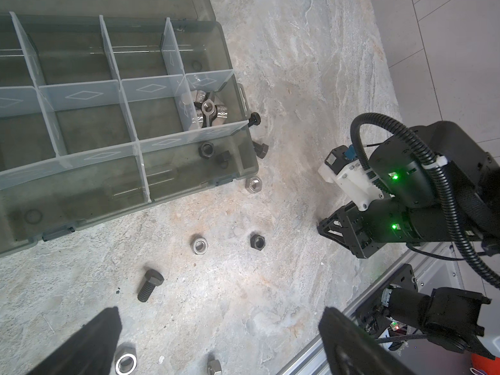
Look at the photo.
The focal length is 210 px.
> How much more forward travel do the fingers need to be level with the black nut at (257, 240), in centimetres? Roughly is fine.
21 centimetres
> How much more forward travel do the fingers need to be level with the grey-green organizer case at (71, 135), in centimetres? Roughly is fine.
20 centimetres
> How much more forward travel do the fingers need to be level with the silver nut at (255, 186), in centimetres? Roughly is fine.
26 centimetres
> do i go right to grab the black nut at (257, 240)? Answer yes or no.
yes
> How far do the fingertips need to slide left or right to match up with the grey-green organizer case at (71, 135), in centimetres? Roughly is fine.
left: 17 centimetres
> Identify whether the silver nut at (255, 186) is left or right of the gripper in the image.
right
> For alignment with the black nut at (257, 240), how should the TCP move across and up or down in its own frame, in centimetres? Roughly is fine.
right: 6 centimetres / down: 13 centimetres
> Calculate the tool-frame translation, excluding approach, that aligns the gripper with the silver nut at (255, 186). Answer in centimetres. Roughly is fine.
right: 6 centimetres / down: 6 centimetres
